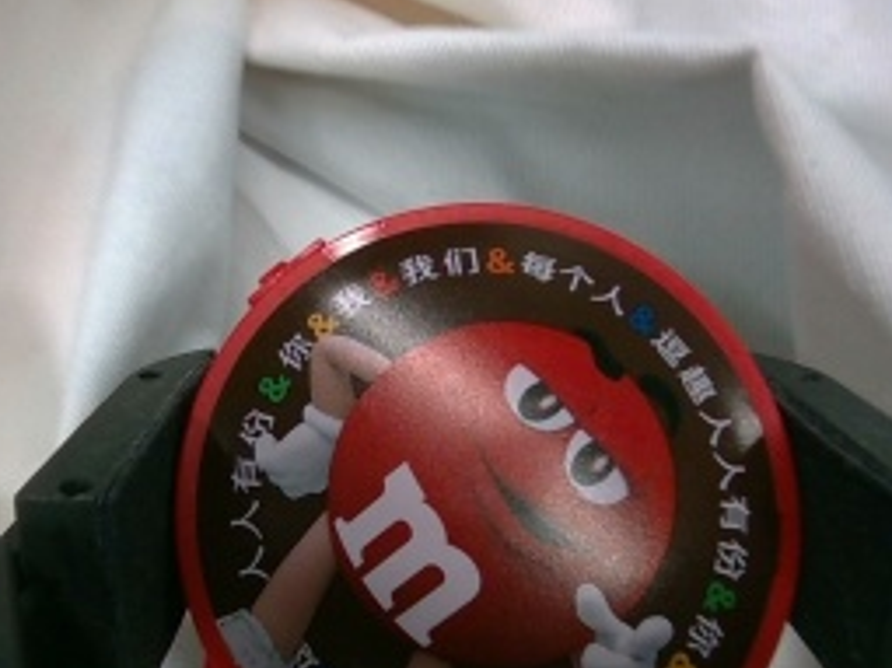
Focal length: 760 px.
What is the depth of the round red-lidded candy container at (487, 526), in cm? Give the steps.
Actual size ~ 5.5 cm
Edges: (183, 484), (792, 484)
Size in pixels = 792 - 183 = 609 px
Depth = focal length * actual size / size in pixels = 760 * 5.5 / 609 = 6.9 cm
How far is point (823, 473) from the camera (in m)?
0.072
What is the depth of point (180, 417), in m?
0.078
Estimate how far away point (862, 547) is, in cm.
6.7
